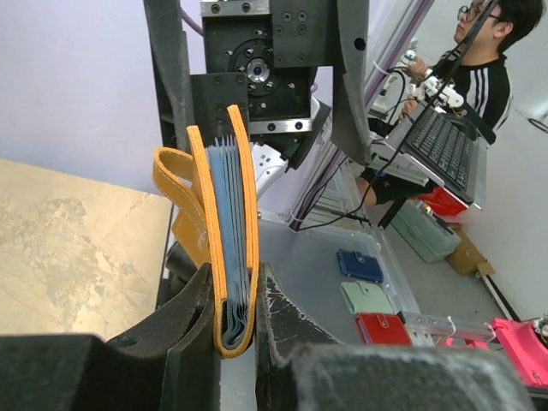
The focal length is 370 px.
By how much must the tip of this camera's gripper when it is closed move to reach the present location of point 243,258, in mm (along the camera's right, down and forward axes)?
(4, -9, -27)

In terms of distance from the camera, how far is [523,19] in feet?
4.206

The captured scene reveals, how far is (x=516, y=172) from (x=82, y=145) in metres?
2.732

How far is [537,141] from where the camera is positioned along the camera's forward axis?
2494 mm

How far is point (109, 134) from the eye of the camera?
75.4 cm

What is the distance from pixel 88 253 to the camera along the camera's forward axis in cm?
64.3

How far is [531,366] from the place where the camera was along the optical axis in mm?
804

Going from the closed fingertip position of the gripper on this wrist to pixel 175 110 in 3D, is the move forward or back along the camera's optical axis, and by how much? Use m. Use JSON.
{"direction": "forward", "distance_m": 0.050}

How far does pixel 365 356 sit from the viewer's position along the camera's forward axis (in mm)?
32

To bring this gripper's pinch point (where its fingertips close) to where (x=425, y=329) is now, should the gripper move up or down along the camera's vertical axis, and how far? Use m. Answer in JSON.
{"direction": "down", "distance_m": 0.238}

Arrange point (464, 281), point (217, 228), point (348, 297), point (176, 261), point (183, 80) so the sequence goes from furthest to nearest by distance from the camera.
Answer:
point (464, 281)
point (348, 297)
point (176, 261)
point (183, 80)
point (217, 228)

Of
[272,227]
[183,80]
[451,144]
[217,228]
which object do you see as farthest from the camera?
[272,227]

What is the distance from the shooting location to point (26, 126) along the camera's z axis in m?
0.720

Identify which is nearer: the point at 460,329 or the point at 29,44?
the point at 29,44

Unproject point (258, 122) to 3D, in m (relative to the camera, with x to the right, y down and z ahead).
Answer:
(-0.012, -0.059, 0.263)

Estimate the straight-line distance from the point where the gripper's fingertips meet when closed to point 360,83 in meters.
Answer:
0.131

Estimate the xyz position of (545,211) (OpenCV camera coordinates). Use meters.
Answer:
(1.701, 0.040, 2.362)

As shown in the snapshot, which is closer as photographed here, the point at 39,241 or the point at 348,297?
the point at 39,241

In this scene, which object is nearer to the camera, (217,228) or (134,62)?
(217,228)

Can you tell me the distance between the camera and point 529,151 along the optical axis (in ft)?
8.254

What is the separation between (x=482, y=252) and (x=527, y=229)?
0.334m

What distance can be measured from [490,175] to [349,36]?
9.602 feet

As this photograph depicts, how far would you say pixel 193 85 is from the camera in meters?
0.243

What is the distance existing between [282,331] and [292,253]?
2.538 feet

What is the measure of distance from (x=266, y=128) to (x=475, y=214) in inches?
114.50

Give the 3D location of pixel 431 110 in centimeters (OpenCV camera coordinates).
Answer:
(34.7, -21.1, 82.8)

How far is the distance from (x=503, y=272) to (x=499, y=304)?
21.2 centimetres
